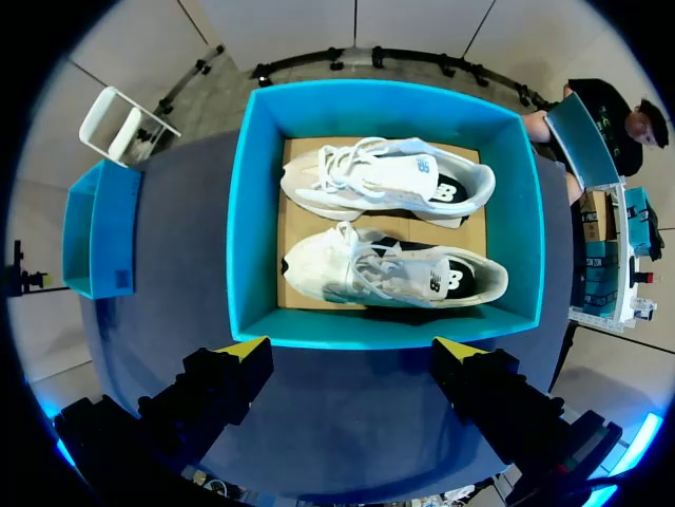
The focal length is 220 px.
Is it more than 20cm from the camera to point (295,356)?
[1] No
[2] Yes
[2]
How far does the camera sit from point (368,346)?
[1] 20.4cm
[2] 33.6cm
[1]
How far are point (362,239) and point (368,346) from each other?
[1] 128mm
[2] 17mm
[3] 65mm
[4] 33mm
[1]
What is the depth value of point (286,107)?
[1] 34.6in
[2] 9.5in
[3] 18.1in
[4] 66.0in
[2]
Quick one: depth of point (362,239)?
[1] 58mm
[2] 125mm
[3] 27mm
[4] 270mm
[4]
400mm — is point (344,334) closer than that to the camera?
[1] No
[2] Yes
[2]
